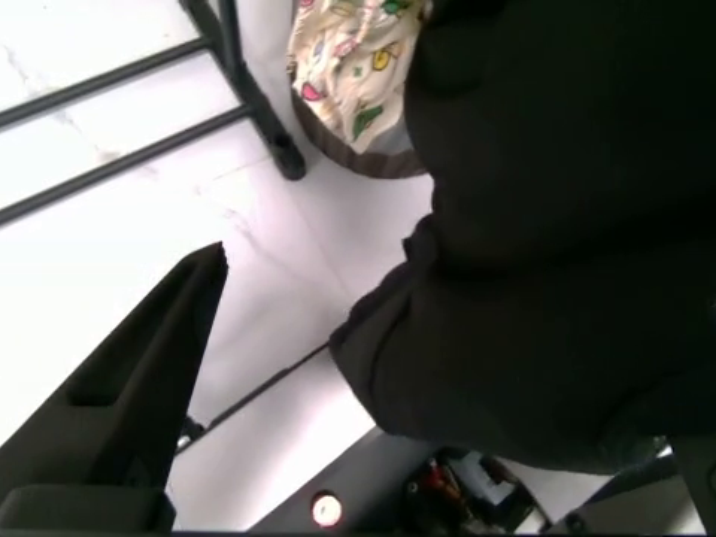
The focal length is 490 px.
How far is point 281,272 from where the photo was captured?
2.411ft

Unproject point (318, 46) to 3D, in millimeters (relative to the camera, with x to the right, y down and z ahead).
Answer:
(-27, -155, 337)

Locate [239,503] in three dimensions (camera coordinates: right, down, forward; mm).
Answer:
(-101, 201, 413)

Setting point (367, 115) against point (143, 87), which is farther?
point (143, 87)

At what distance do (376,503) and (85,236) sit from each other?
0.55 m

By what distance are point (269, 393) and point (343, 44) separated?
0.989ft

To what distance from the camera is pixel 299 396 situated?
0.45 meters

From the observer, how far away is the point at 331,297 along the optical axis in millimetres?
737

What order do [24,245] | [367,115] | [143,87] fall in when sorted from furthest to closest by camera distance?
[143,87]
[24,245]
[367,115]

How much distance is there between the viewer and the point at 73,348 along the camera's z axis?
66.2cm

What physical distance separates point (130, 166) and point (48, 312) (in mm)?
240

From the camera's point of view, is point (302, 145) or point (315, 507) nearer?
point (315, 507)

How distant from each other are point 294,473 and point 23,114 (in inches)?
26.87

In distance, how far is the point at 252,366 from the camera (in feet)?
2.26

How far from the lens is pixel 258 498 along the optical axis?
0.42m

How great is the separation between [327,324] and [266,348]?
0.311ft

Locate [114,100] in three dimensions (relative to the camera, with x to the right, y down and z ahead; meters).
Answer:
(-0.383, -0.265, 0.768)

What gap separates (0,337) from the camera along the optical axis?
65.1 centimetres

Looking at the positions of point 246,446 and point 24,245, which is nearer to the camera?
point 246,446

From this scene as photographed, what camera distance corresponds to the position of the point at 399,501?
47.4cm

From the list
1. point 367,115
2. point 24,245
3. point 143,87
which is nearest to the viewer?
point 367,115

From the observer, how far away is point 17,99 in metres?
0.75

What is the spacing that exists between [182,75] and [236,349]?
461mm
